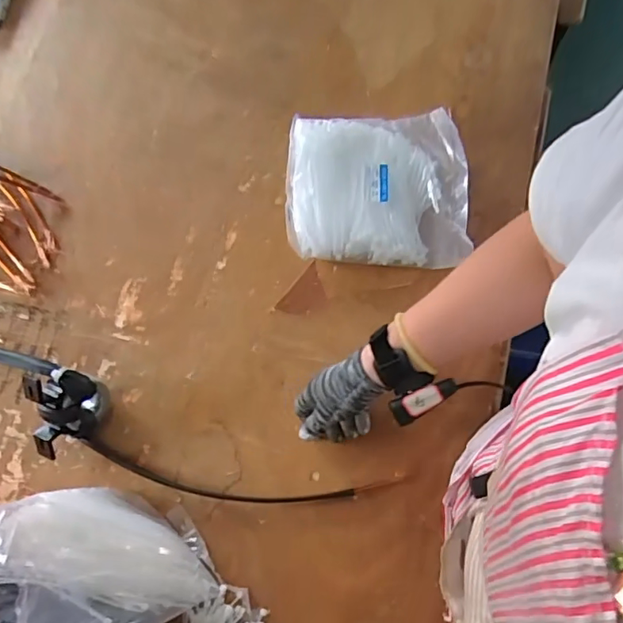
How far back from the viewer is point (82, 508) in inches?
21.60

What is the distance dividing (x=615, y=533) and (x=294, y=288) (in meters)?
0.54

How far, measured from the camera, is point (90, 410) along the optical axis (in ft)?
2.07

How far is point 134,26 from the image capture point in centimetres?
89.5

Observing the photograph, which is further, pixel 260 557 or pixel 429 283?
pixel 429 283

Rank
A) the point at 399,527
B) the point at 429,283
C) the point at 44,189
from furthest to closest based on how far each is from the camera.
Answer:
the point at 44,189 > the point at 429,283 > the point at 399,527

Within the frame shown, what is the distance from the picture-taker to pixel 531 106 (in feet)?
2.65

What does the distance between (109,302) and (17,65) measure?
15.35 inches

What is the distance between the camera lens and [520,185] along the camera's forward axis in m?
0.76

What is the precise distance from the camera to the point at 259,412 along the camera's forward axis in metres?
0.64

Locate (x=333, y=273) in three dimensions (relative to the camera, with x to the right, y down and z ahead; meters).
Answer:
(0.031, -0.042, 0.689)

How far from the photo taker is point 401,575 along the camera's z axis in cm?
54.3

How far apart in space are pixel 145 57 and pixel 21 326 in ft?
1.39

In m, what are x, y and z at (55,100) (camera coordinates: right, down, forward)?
(-0.351, -0.281, 0.821)

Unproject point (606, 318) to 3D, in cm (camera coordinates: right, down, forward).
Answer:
(11.8, 0.4, 20.2)

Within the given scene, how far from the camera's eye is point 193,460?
61.5cm

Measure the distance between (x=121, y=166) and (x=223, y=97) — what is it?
0.581ft

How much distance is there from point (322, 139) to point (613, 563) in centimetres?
64.0

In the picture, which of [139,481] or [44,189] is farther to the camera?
[44,189]

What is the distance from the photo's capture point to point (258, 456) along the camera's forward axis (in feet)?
2.02

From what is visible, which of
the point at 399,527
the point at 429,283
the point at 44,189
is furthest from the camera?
the point at 44,189

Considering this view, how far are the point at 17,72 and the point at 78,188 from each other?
0.21 metres

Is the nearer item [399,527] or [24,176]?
[399,527]
